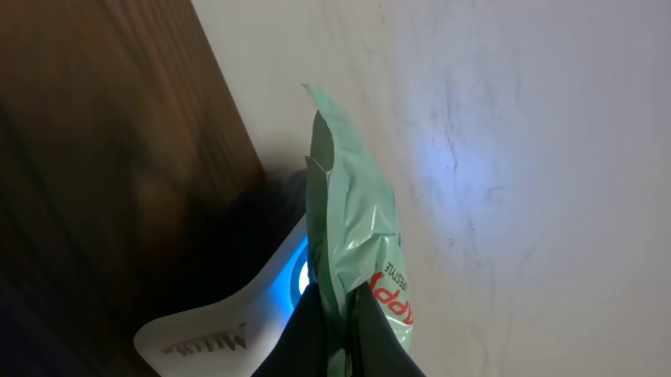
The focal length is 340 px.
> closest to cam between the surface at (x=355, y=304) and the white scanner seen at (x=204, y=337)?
Closer: the surface at (x=355, y=304)
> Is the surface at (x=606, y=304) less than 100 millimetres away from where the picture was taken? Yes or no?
No
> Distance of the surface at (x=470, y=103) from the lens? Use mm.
213 millimetres, roughly.
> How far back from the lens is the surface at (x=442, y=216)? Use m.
0.259 metres from the camera.
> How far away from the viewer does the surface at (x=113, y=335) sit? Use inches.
5.3 inches from the camera.
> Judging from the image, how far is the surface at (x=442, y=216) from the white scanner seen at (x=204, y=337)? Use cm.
Close to 19.2 centimetres.
